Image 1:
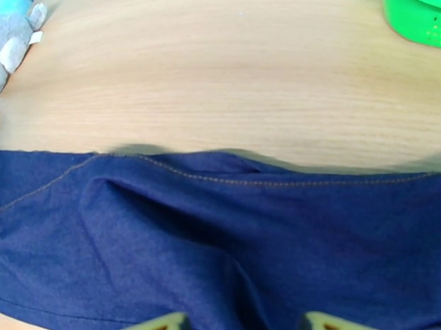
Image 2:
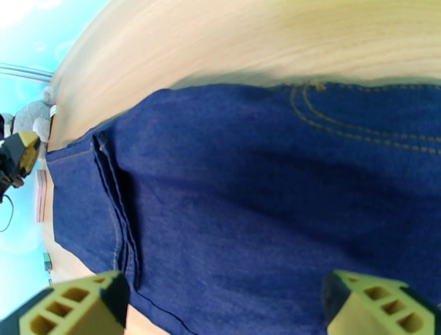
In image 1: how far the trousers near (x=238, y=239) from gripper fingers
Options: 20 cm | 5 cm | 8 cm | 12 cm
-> 12 cm
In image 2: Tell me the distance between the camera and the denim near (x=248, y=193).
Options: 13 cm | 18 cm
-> 13 cm
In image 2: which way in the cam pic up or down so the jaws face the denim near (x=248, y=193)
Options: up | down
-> up
